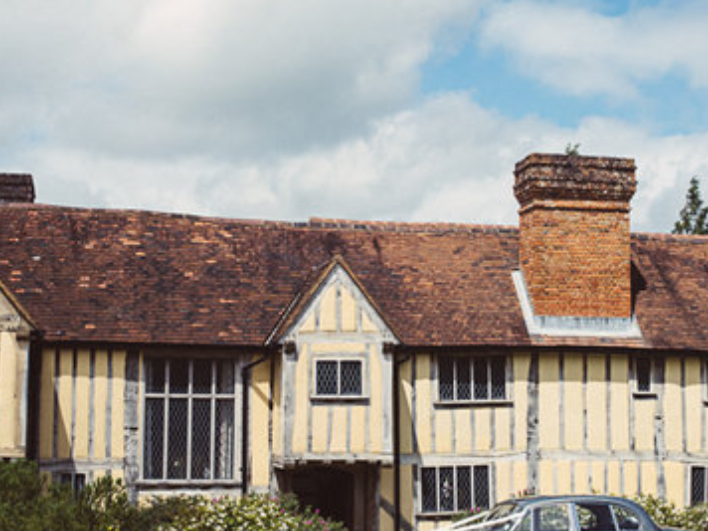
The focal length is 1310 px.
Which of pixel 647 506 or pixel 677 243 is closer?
pixel 647 506

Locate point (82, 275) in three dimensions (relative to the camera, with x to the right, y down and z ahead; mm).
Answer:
(-5339, 192, 25951)

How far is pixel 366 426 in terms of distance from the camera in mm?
24167

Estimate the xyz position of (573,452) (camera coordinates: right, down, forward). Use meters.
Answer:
(4.33, 3.68, 25.85)

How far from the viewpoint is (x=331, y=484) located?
26298mm

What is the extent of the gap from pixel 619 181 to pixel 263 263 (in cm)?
762

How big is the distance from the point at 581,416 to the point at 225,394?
7050 millimetres

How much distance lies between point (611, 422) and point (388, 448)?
4940 millimetres

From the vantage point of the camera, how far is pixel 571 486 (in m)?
25.8

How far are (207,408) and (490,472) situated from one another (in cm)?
562

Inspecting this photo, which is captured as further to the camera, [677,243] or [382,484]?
[677,243]

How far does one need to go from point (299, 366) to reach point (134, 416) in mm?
3249

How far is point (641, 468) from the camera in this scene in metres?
26.0

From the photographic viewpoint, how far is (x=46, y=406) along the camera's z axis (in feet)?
79.3

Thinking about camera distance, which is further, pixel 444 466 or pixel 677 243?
pixel 677 243

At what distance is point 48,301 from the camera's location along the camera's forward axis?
82.2 feet

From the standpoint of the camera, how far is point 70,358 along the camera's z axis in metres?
24.4

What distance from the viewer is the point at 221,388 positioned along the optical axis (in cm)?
2508

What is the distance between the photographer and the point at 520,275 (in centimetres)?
2775

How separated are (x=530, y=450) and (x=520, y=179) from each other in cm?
573

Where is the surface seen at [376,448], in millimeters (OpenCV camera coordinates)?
(422, 3343, 24082)
